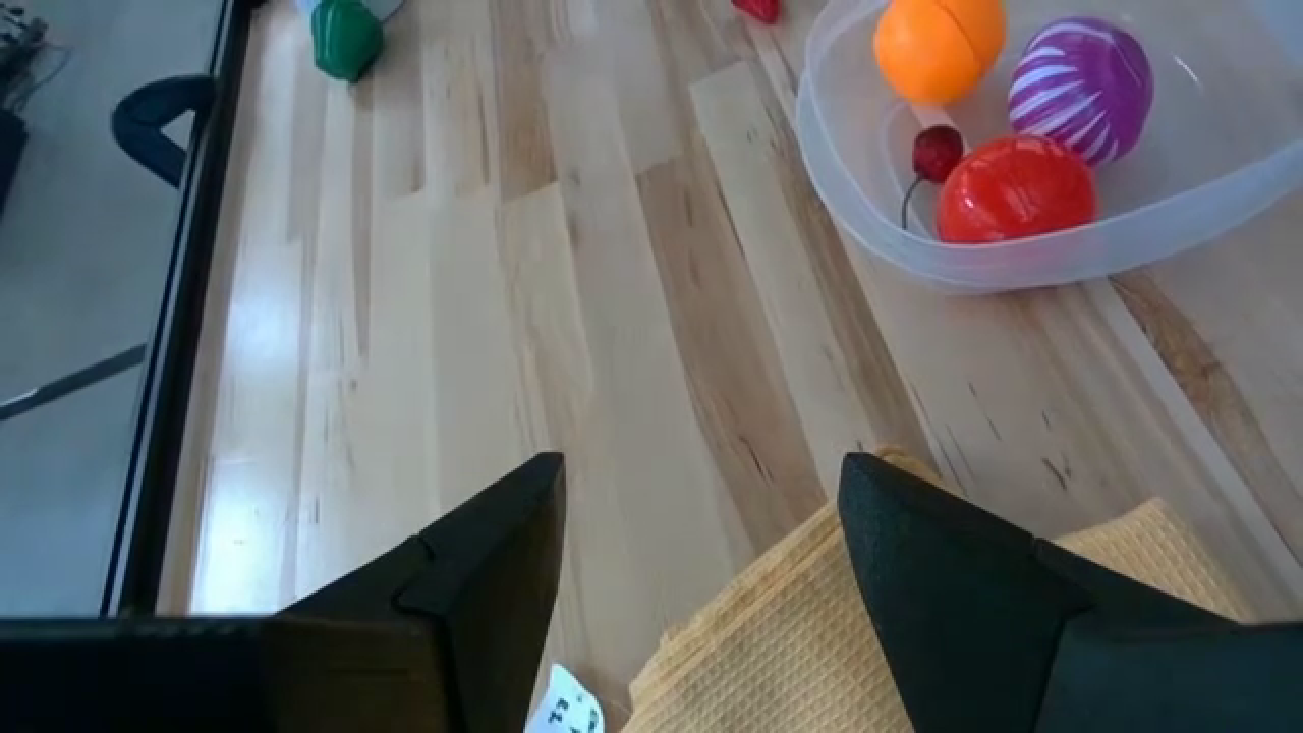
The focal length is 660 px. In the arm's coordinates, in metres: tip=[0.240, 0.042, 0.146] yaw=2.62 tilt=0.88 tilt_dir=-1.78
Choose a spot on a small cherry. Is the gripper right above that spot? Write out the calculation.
Small cherry: at (939, 143)
Spot straight below the gripper: (824, 594)
Error right in the picture ≈ 0.070 m
Error up in the picture ≈ 0.189 m
Picture right, in the arm's axes = (cos(yaw), sin(yaw)) = (cos(2.62), sin(2.62)) = (-0.867, 0.498)
Picture up, in the arm's axes = (-sin(yaw), cos(yaw)) = (-0.498, -0.867)
Move = error right * picture right + error up * picture up = 0.070 * (-0.867, 0.498) + 0.189 * (-0.498, -0.867) = (-0.155, -0.129) m
New position = tip + move = (0.240, 0.042) + (-0.155, -0.129) = (0.085, -0.087) m
Length of the move = sqrt((-0.155)^2 + (-0.129)^2) = 0.202 m
Lined up (within 0.02 m)? 0.202 >= 0.02, so no
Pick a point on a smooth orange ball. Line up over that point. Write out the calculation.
Smooth orange ball: at (939, 39)
Spot straight below the gripper: (824, 594)
Error right in the picture ≈ 0.075 m
Error up in the picture ≈ 0.220 m
Picture right, in the arm's axes = (cos(yaw), sin(yaw)) = (cos(2.62), sin(2.62)) = (-0.867, 0.498)
Picture up, in the arm's axes = (-sin(yaw), cos(yaw)) = (-0.498, -0.867)
Move = error right * picture right + error up * picture up = 0.075 * (-0.867, 0.498) + 0.220 * (-0.498, -0.867) = (-0.175, -0.153) m
New position = tip + move = (0.240, 0.042) + (-0.175, -0.153) = (0.065, -0.111) m
Length of the move = sqrt((-0.175)^2 + (-0.153)^2) = 0.232 m
Lined up before moving (within 0.02 m)? 0.232 >= 0.02, so no
